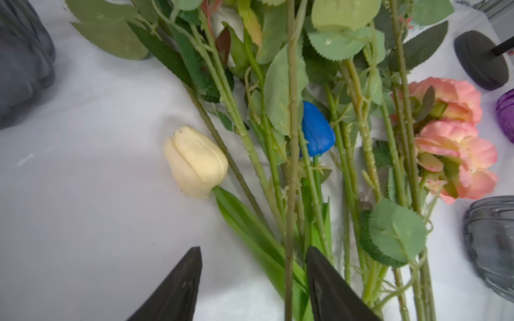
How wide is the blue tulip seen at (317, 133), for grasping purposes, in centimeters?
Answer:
It's about 2.0 cm across.
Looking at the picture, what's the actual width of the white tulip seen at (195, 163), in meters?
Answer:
Something like 0.038 m.
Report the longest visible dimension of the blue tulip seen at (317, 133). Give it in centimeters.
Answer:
around 3.6 cm
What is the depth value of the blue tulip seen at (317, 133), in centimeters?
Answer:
It's 13.2 cm away.
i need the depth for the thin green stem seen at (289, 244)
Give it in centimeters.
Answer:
I'd say 9.4 cm.
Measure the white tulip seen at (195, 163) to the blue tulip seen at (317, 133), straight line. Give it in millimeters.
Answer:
I get 87 mm.
